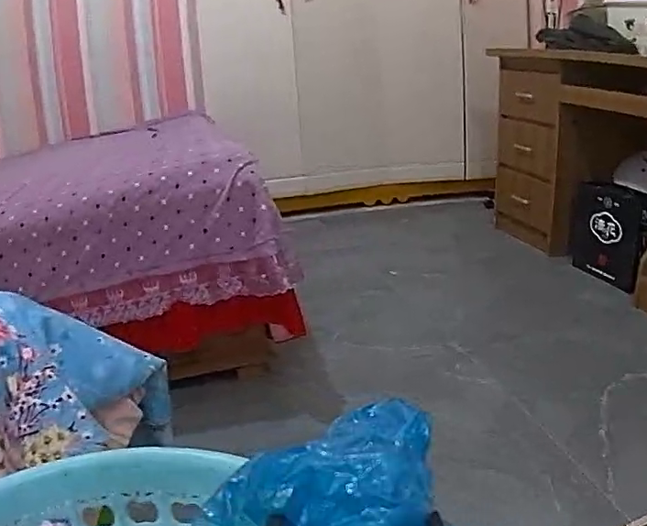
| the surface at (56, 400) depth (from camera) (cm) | 41 |
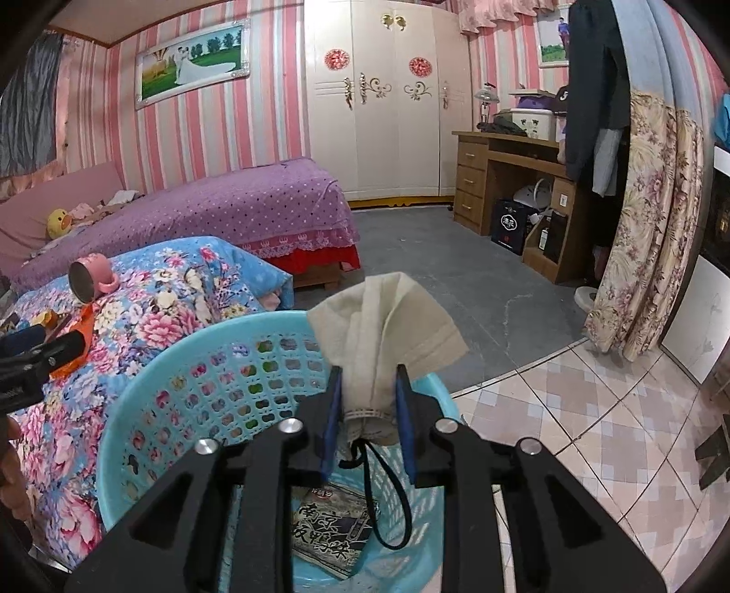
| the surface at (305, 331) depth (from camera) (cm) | 24 |
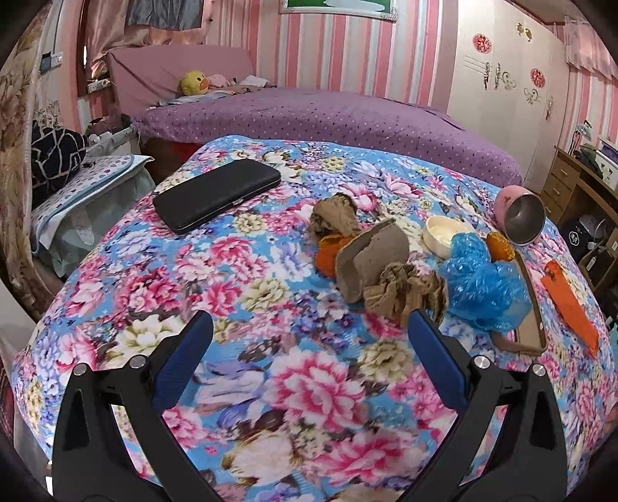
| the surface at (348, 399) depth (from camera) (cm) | 12 |
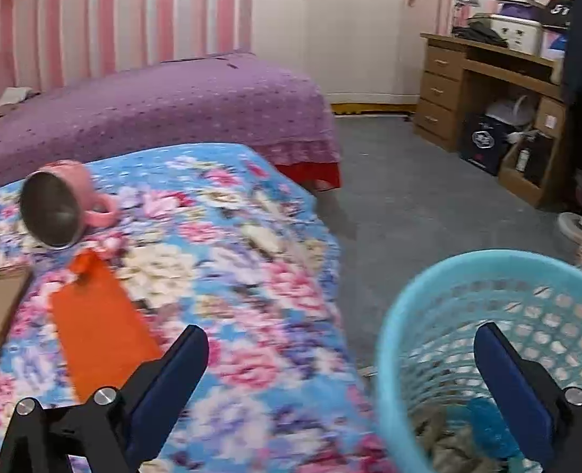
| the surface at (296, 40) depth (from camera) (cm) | 204 |
